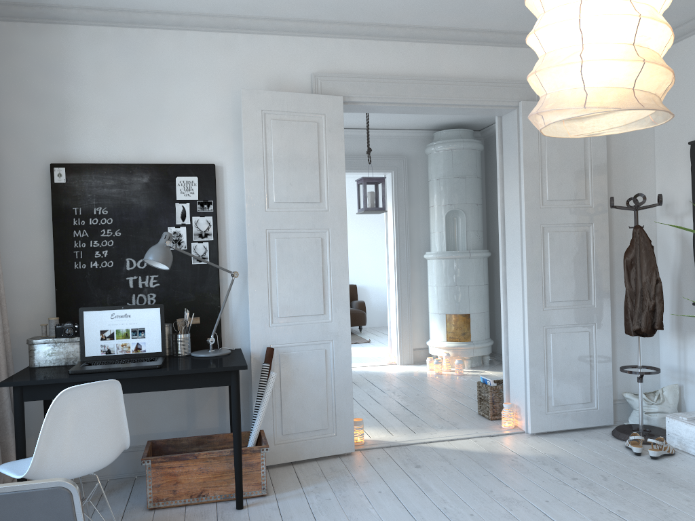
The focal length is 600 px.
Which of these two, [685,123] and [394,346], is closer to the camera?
[685,123]

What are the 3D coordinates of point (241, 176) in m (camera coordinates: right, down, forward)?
(-0.68, -0.61, 3.84)

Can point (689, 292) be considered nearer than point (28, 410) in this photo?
No

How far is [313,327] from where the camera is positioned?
151 inches

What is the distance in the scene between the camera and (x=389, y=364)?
7.25m

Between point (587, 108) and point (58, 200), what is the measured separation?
3142 millimetres

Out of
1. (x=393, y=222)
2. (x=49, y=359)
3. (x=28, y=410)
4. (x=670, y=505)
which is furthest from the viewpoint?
(x=393, y=222)

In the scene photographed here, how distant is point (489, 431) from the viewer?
4.33 m

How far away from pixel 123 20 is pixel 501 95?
8.22ft

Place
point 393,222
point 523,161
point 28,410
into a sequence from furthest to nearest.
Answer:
point 393,222, point 523,161, point 28,410

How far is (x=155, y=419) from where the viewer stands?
12.3 ft

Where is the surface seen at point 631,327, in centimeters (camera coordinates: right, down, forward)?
(192, 38, 408)

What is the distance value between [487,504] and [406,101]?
255 centimetres

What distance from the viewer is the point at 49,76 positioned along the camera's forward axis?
141 inches

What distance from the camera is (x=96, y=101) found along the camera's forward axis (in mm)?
3644

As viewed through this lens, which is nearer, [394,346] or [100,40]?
[100,40]

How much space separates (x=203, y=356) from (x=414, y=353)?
13.9 feet

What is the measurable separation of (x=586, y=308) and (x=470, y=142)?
9.96 feet

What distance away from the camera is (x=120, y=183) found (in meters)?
3.63

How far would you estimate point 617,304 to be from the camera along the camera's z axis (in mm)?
4467

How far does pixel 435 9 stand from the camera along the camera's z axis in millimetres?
3729

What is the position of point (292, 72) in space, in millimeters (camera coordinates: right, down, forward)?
(-355, -1295, 3909)

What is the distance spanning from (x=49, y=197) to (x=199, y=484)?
1.90m
